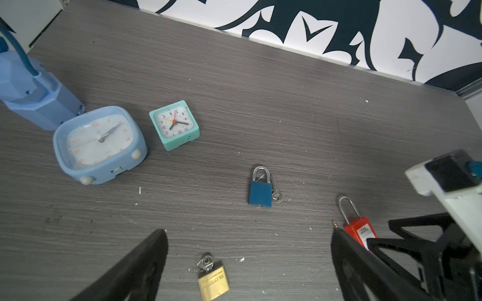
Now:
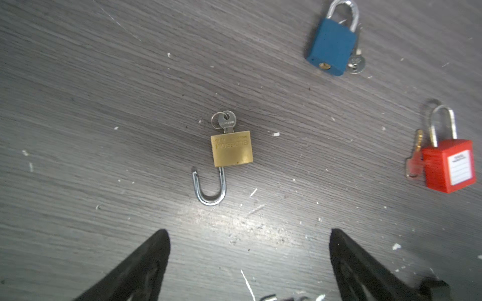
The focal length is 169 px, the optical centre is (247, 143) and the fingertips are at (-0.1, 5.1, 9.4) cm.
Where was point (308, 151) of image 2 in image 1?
[267, 264]
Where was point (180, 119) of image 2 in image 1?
[175, 273]
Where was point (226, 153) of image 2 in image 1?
[210, 289]
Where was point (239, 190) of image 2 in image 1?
out of view
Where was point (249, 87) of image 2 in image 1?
[218, 233]
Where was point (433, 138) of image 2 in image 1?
[345, 218]
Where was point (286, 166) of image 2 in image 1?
[255, 282]
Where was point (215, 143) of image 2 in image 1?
[201, 284]
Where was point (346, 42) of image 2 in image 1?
[267, 189]
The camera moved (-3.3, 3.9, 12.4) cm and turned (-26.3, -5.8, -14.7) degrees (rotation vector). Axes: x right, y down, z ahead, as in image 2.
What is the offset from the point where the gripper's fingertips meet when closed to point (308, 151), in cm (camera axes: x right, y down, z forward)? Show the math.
Match in image 1: (267, 264)
Lens distortion: small
With the camera's turn undone = (267, 264) rotated by (26.3, 5.8, 14.7) degrees = (262, 175)
Parallax in x = 262 − 308 = -46 px
Pixels from centre = 262 − 247 = 15 px
Depth = (focal length × move right − pixels from centre × move ahead) / parallax = (169 × (-3.3) − 15 × 12.4) / (-46) = (-557.7 − 186) / (-46) = -743.7 / (-46) = 16.2 cm
Right of the camera = (x − centre x) × depth / focal length = (308 − 247) × 16.2 / 169 = 5.8 cm
Down from the camera = (y − centre y) × depth / focal length = (151 − 143) × 16.2 / 169 = 0.8 cm
From the fingertips = (right, down, depth) − fingertips = (5.8, 0.8, 16.2) − (-0.1, 5.1, 9.4) = (5.9, -4.3, 6.8) cm
Is that point where the fingertips would close? no
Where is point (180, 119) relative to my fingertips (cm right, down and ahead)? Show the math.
Match in image 1: (175, 273)
Lens distortion: small, but non-square pixels can throw off triangulation
Depth by eye ≈ 14.9 cm
Right of the camera = (x − centre x) × depth / focal length = (180 − 247) × 14.9 / 169 = -5.9 cm
Down from the camera = (y − centre y) × depth / focal length = (119 − 143) × 14.9 / 169 = -2.1 cm
From the fingertips = (right, down, depth) − fingertips = (-5.9, -2.1, 14.9) − (-0.1, 5.1, 9.4) = (-5.8, -7.2, 5.5) cm
Is that point where the fingertips would close? no
